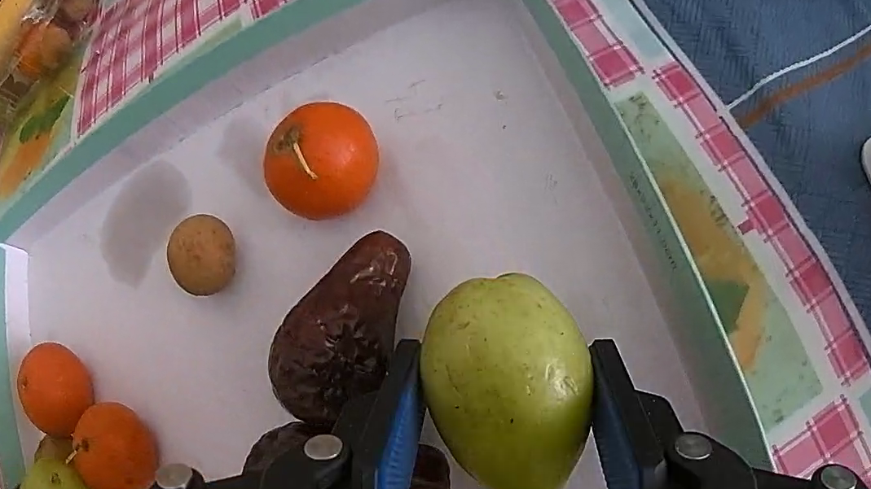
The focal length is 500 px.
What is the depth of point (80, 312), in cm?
16.4
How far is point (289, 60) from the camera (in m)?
0.171
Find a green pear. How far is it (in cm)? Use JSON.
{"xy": [505, 358], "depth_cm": 9.6}
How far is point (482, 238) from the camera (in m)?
0.148
